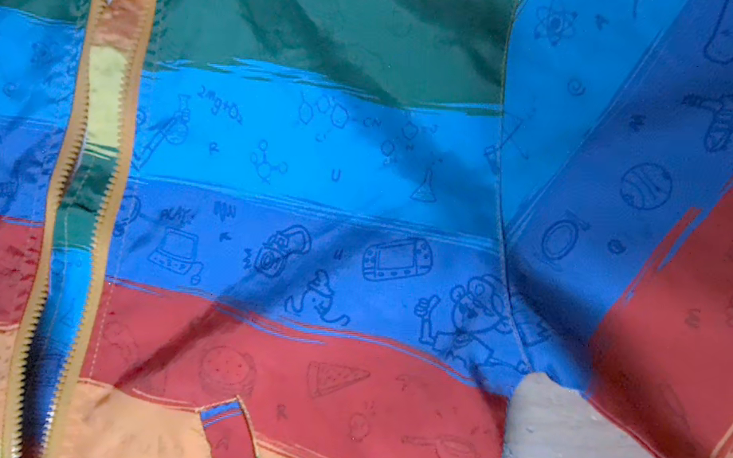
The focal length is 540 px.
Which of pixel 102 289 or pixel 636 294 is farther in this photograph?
pixel 102 289

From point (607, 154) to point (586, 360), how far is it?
7.8 centimetres

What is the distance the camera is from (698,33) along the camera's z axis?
216 millimetres

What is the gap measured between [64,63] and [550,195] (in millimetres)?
265

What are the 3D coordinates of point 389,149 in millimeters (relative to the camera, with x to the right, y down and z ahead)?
(10, -33, 243)

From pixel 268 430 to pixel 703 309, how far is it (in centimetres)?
18.8

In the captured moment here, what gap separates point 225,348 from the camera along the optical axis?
256 millimetres

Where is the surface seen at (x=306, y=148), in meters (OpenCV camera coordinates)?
(-0.028, -0.035, 0.255)

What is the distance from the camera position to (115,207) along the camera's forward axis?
0.282 meters

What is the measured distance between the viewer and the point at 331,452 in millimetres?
238

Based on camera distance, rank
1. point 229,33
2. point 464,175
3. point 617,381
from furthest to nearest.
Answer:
point 229,33 → point 464,175 → point 617,381

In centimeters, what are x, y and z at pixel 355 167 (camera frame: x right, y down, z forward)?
(-0.5, -2.6, 24.7)

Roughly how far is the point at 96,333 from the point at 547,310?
0.738ft

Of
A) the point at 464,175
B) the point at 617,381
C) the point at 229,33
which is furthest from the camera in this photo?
the point at 229,33

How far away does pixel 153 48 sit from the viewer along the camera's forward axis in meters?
0.283

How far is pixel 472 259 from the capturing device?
0.749ft

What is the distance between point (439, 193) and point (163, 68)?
0.158 m

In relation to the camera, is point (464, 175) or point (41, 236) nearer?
point (464, 175)

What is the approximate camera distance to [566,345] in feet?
0.667

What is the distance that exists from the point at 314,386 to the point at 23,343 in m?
0.164

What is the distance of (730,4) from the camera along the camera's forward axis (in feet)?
0.702

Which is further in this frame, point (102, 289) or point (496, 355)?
point (102, 289)

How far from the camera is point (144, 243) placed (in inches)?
10.87
